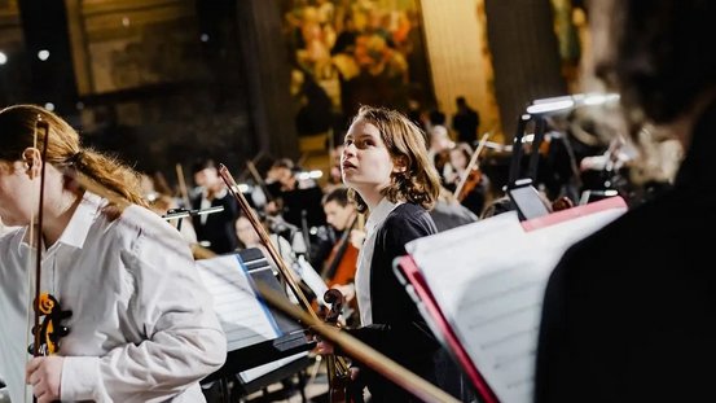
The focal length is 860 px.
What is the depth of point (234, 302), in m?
2.71
